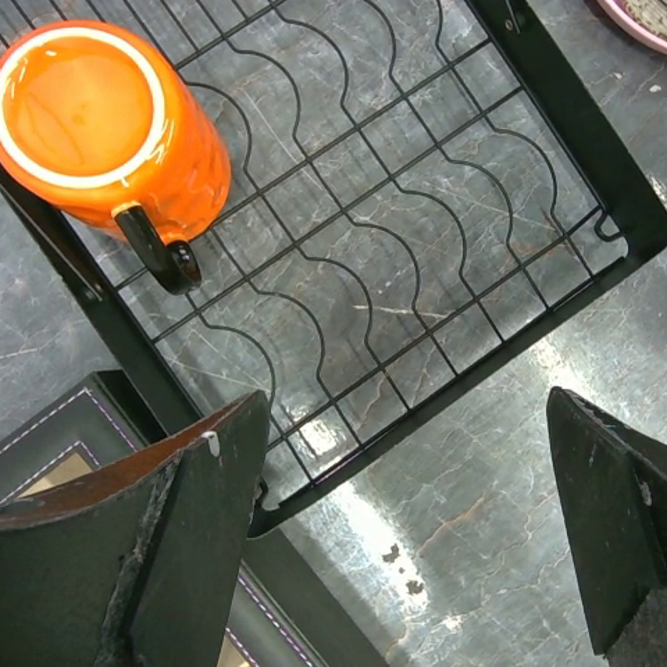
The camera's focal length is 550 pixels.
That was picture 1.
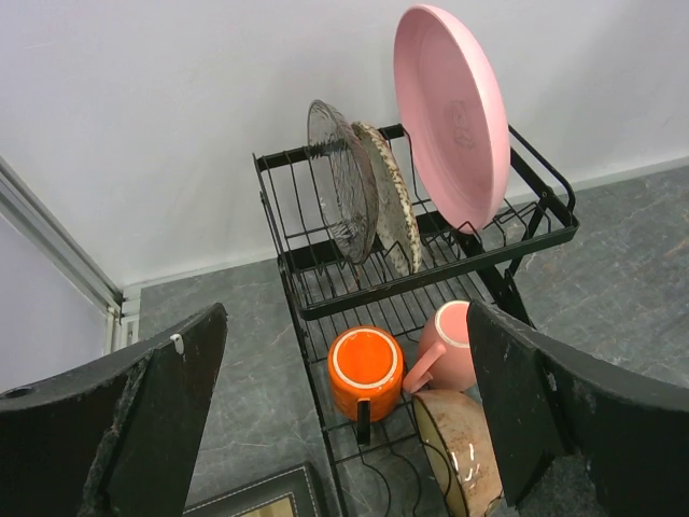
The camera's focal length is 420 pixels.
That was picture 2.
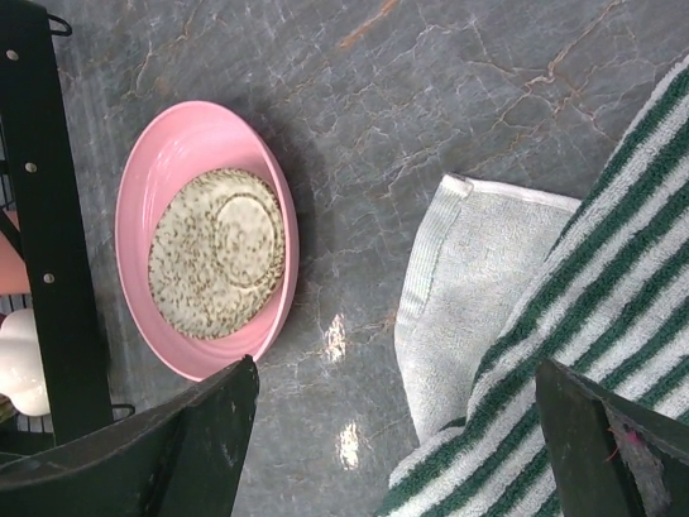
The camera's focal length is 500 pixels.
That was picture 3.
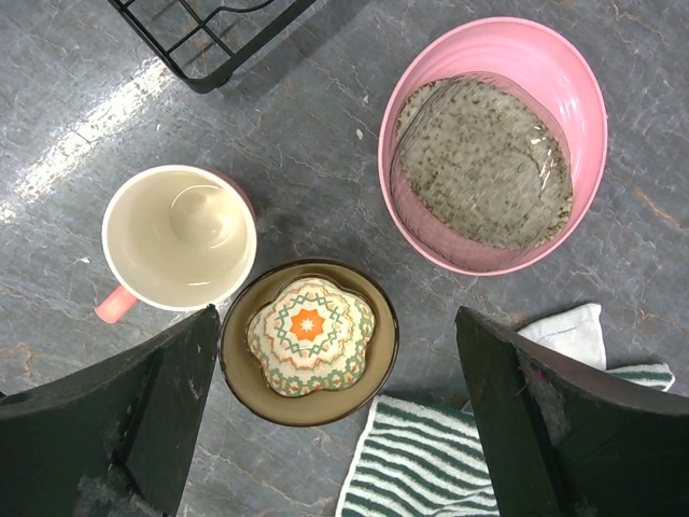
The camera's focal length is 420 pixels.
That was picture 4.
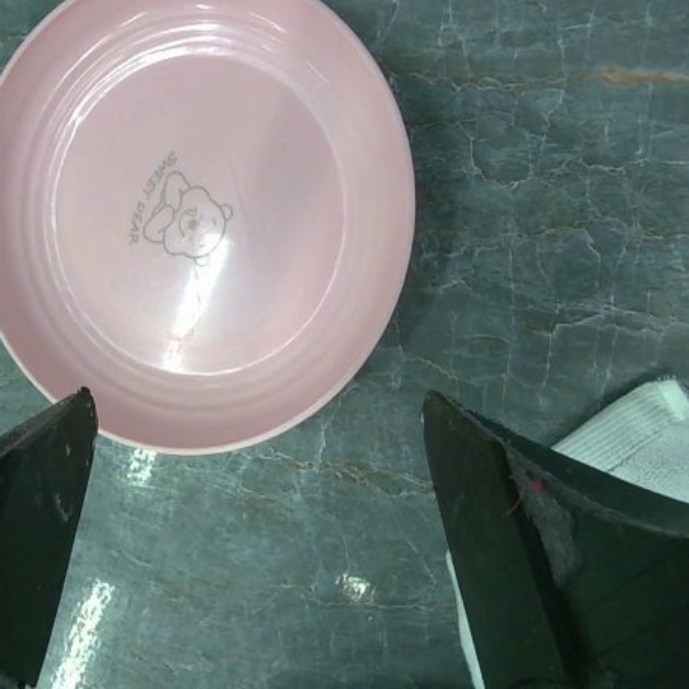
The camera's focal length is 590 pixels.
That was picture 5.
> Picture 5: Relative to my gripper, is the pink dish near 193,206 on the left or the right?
left
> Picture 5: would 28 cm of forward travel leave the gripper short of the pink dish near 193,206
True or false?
False
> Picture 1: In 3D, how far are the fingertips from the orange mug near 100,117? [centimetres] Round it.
19
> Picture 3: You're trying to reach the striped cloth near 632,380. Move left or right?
right
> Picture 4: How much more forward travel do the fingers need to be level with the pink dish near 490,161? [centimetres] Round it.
21
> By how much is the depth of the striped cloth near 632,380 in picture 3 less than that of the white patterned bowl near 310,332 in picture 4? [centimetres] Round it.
13
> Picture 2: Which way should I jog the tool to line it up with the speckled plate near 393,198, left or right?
right
